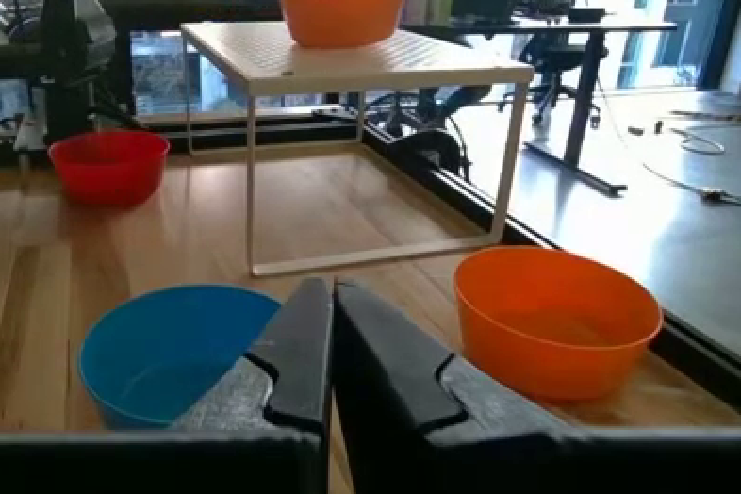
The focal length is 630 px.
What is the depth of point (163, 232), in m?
0.554
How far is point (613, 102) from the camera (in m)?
3.931
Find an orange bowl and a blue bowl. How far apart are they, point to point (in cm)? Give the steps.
Orange bowl: pixel (560, 310), depth ≈ 42.0 cm
Blue bowl: pixel (168, 351), depth ≈ 37.4 cm
Gap in the image plane ≈ 25.6 cm
Depth gap = 42.0 − 37.4 = 4.6 cm
Total distance = √(gap in the image plane² + depth gap²) = √(25.6² + 4.6²) = 26.0 cm
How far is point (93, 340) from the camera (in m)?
0.331
